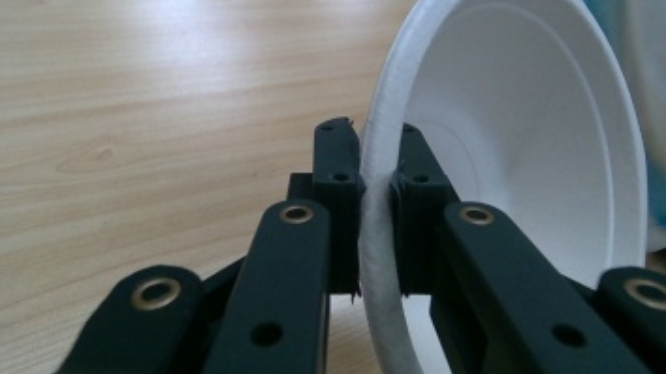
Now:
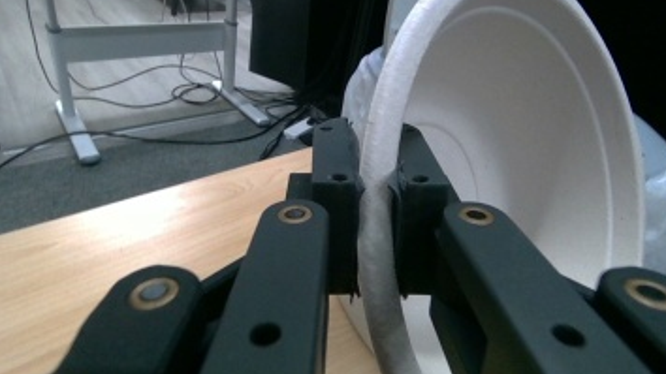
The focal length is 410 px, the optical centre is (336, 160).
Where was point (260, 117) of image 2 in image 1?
out of view
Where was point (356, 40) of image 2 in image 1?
out of view
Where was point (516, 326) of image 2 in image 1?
on the gripper
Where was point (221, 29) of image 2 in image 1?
out of view
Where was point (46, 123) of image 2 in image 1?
out of view
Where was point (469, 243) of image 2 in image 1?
on the gripper
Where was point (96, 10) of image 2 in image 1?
out of view
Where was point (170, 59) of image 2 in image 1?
out of view
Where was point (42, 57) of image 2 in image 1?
out of view
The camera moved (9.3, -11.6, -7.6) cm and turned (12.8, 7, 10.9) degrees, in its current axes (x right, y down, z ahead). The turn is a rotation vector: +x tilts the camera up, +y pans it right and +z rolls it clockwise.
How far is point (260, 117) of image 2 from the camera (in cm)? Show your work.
In image 1: out of view, so can't triangulate
Estimated depth ~ 197.6 cm
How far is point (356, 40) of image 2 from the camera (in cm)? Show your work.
In image 1: out of view, so can't triangulate
Estimated depth ~ 160.9 cm
